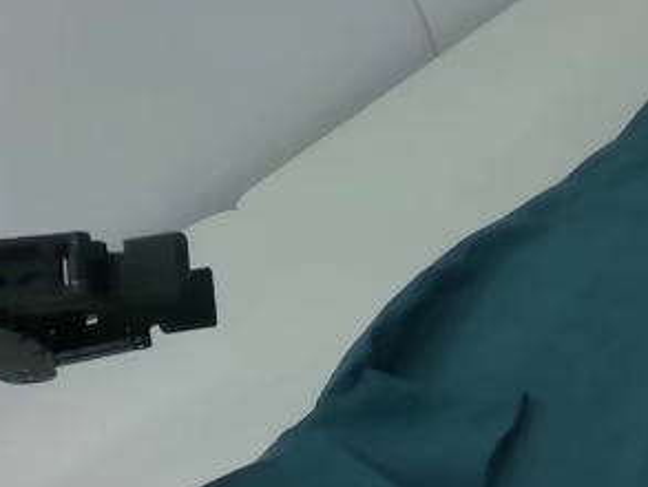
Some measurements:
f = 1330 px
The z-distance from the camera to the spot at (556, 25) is 0.94m.
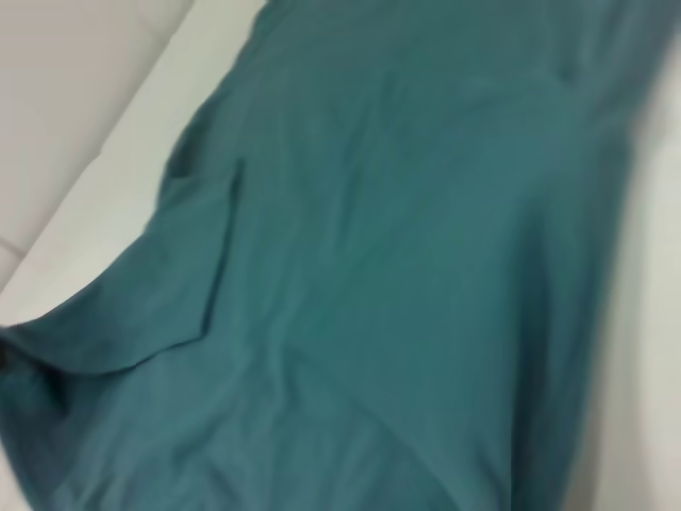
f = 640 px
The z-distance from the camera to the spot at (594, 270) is 0.27m.
